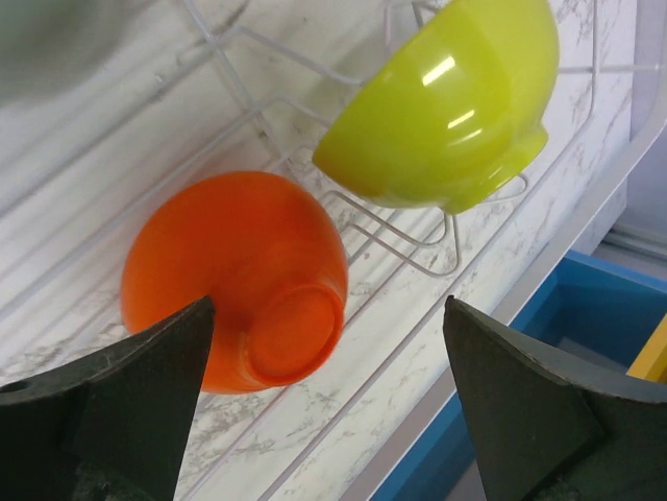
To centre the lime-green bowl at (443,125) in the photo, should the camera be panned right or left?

Right

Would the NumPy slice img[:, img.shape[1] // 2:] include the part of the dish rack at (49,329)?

No

